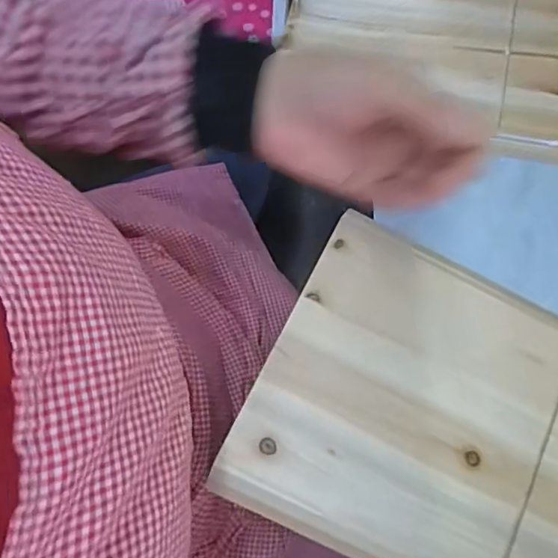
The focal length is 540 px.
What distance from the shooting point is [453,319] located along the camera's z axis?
0.39 metres

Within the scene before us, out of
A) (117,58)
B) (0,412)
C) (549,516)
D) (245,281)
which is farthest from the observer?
(245,281)

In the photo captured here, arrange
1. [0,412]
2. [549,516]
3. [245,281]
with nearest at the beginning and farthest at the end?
[0,412]
[549,516]
[245,281]

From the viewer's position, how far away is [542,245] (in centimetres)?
43.8

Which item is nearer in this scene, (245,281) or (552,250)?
(552,250)

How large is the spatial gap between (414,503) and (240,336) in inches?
8.76

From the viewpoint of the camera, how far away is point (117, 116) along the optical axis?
0.30m

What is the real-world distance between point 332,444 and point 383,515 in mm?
57

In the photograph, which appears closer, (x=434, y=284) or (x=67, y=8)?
(x=67, y=8)

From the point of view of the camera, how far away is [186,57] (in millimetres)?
284

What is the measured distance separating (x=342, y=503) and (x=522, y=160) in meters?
0.31

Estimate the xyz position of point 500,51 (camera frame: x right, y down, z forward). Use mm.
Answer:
(197, -203, 456)

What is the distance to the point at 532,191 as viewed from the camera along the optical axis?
1.452ft

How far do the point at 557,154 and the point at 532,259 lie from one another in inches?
3.68

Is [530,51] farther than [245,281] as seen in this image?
No

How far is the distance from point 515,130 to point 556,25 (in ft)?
0.37

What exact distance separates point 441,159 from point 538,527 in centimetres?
26.1

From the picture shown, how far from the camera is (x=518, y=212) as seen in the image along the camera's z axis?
0.44 metres

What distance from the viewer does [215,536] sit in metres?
0.45

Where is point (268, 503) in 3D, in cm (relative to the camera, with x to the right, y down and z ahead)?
(-0.6, 15.3, 38.1)

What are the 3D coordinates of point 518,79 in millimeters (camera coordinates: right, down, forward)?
(210, -175, 448)

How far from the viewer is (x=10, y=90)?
0.966 ft

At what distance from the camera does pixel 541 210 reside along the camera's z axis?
44.1cm
